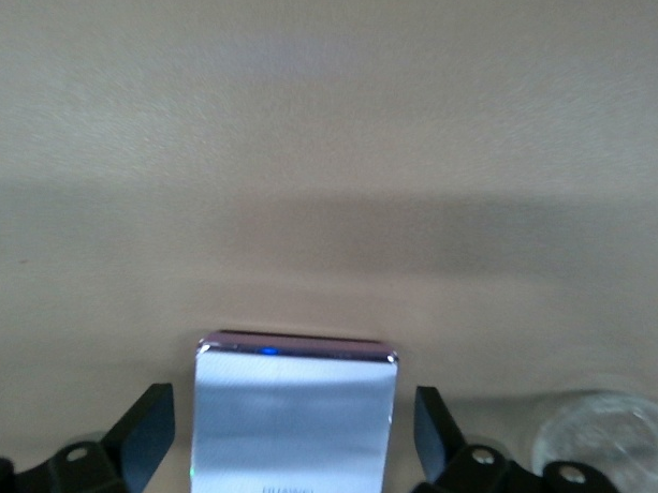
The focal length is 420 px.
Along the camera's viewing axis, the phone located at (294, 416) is 6 in out.
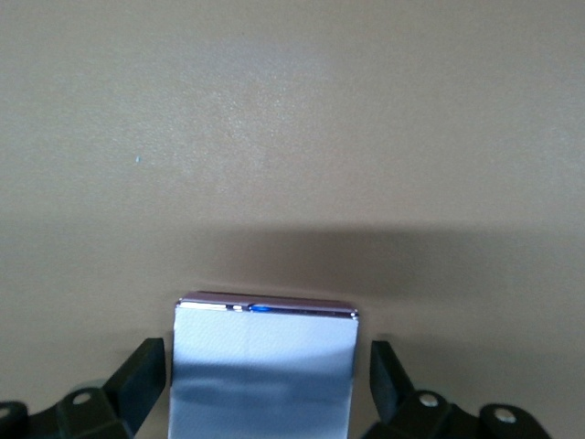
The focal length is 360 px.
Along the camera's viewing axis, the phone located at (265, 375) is 6 in out.
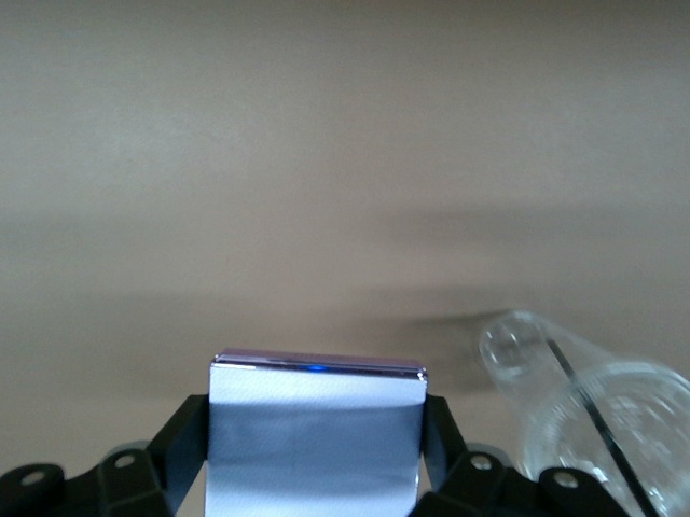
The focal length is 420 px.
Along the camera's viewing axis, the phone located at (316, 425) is 5 in out.
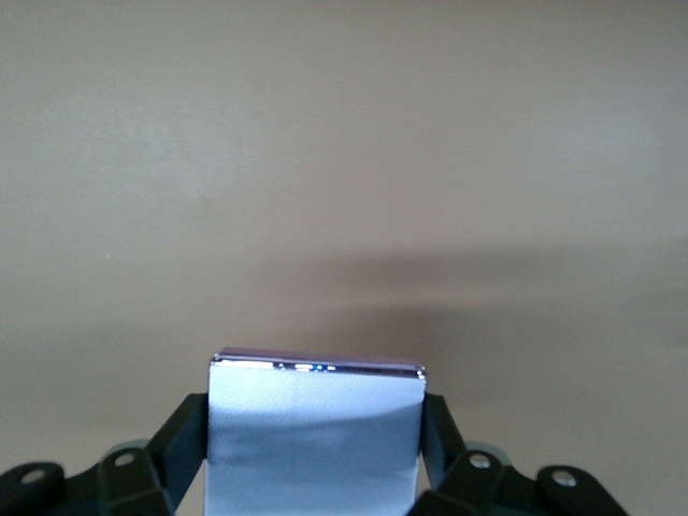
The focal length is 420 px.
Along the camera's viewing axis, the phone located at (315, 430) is 6 in out.
